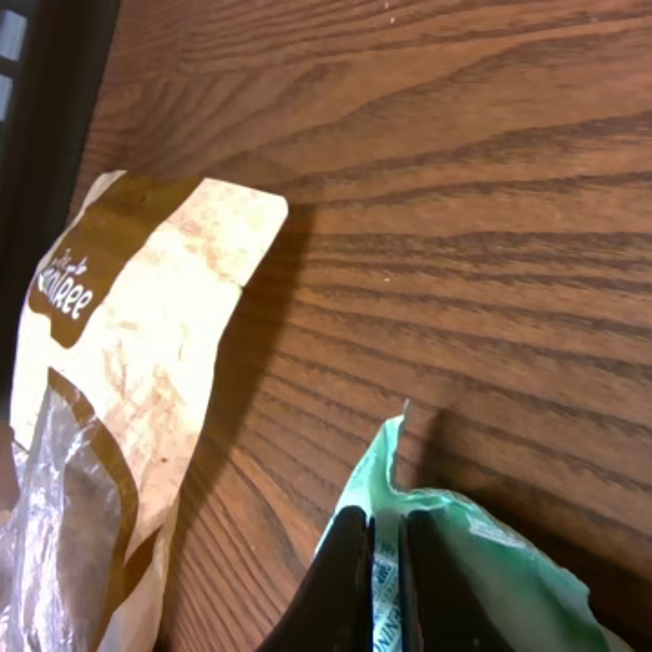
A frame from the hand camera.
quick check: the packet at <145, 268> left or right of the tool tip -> That's left.
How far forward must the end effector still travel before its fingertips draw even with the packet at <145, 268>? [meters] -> Still 0.088 meters.
